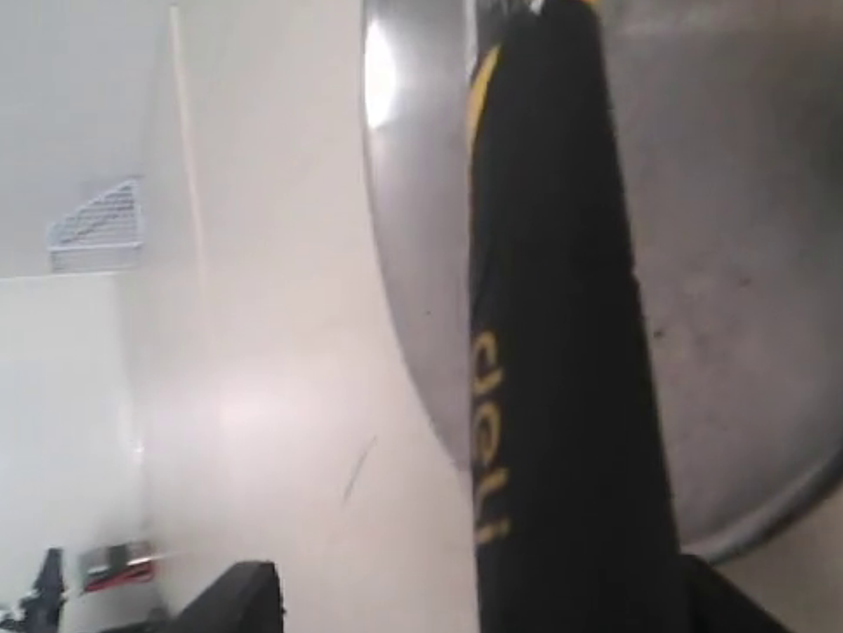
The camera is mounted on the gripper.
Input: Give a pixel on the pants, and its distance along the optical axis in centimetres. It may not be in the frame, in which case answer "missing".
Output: missing
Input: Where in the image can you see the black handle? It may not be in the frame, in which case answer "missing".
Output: column 564, row 435
